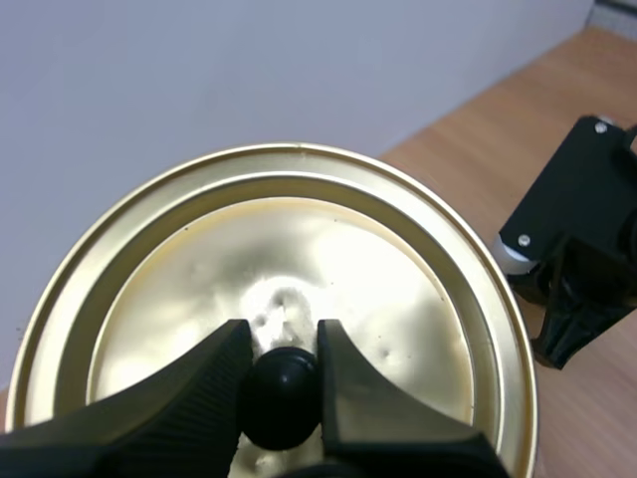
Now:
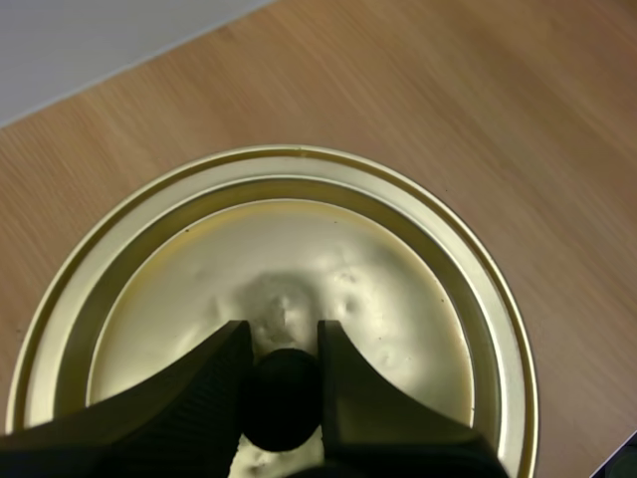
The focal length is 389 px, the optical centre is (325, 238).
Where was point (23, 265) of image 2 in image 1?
hidden
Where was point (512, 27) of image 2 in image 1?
[521, 169]
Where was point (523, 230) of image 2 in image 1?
hidden
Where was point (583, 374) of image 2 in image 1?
out of view
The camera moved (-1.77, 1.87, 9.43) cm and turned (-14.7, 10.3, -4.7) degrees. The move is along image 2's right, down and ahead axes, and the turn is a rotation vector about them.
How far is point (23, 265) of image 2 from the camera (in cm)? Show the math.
Match in image 1: hidden, so can't triangulate
Depth by eye ≈ 27.5 cm
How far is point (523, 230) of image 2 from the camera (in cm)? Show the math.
Match in image 1: hidden, so can't triangulate
Depth by eye ≈ 30.5 cm
